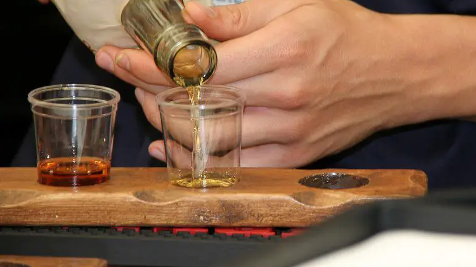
width (the clear plastic shot cup near x=203, y=135): 6 centimetres
